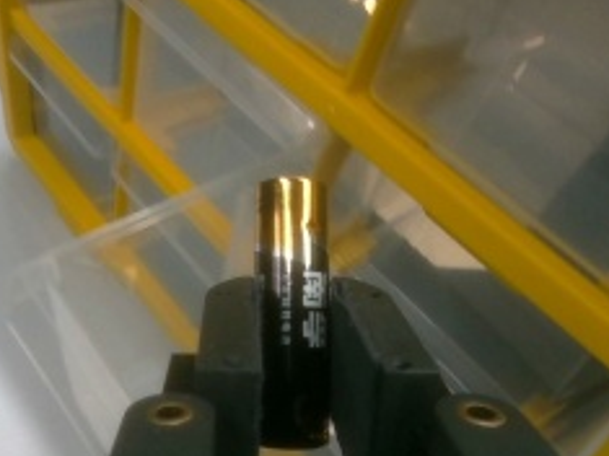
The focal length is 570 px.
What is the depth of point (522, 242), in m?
0.15
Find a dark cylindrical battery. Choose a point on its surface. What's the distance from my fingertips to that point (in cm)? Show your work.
Where the fingertips would meet: at (284, 317), depth: about 11.2 cm
Dark cylindrical battery: at (291, 252), depth: about 9.1 cm
Forward = object depth - fingertip depth = 9.1 - 11.2 = -2.1 cm
Right of the fingertips: about -0.1 cm
Down from the fingertips: about -1.2 cm
Total distance = sqrt(forward^2 + right^2 + down^2) = sqrt((-2.1)^2 + (-0.1)^2 + (-1.2)^2) = 2.4 cm
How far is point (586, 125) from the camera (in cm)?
13.5
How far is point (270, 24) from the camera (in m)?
0.20
